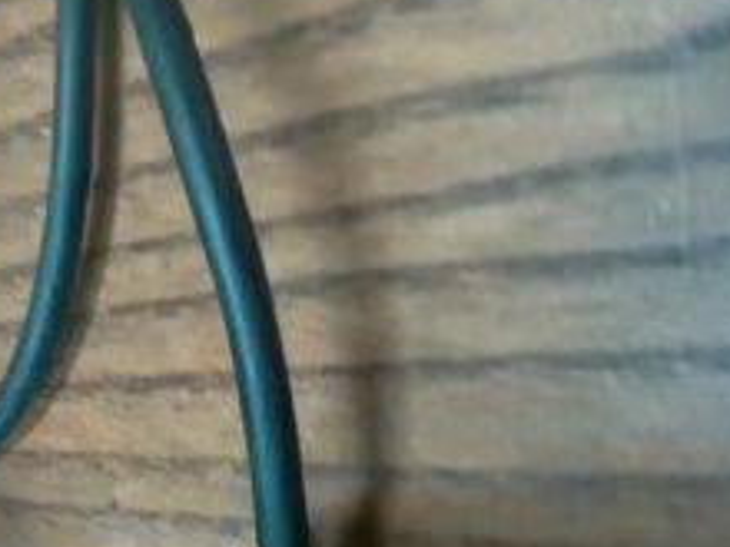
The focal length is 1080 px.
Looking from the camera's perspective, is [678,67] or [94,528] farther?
[94,528]

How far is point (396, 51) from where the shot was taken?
8.9 cm

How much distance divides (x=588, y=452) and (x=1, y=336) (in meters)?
0.073

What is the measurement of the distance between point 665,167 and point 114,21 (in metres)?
0.059

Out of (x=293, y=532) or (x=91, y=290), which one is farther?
(x=91, y=290)

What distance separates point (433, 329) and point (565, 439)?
0.014 metres

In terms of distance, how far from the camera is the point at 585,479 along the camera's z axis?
0.085 m

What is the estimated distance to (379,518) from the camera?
0.097 meters

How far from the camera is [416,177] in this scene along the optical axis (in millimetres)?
90

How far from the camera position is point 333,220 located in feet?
0.314

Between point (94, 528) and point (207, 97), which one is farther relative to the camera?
point (94, 528)

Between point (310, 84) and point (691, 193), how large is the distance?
3.5 cm

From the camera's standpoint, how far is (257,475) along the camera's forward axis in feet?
0.289

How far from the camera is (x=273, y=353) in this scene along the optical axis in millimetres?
88

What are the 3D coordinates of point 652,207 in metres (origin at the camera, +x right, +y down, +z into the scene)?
(0.021, -0.005, 0.079)

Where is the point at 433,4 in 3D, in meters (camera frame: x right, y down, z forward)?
(0.005, -0.022, 0.087)

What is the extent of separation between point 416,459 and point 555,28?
3.8cm

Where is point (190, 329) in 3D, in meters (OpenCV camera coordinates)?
(-0.017, 0.006, 0.107)

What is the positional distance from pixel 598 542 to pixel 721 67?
37 millimetres

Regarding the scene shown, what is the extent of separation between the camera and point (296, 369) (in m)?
0.100

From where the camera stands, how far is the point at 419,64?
8.8 cm
